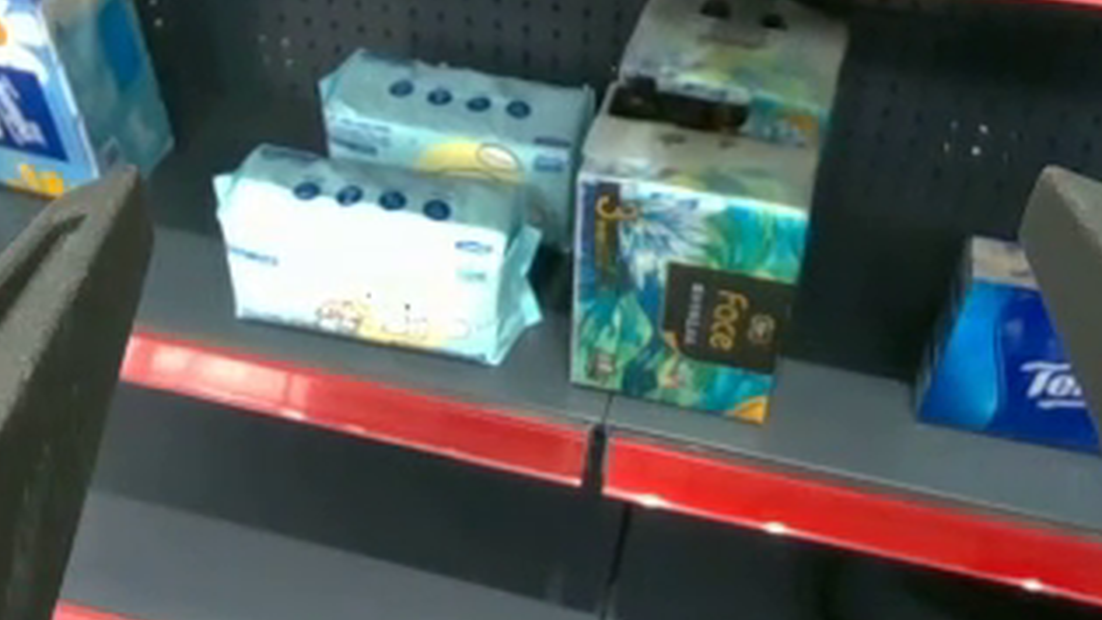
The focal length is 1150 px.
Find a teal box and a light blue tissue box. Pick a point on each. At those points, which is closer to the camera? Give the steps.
Teal box: at (694, 197), depth ~ 62.5 cm
Light blue tissue box: at (26, 22), depth ~ 76.6 cm
Comparison: 62.5 < 76.6
Closer to the camera: teal box
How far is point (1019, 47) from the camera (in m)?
0.781
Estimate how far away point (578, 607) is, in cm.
102.0
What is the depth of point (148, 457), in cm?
113.6
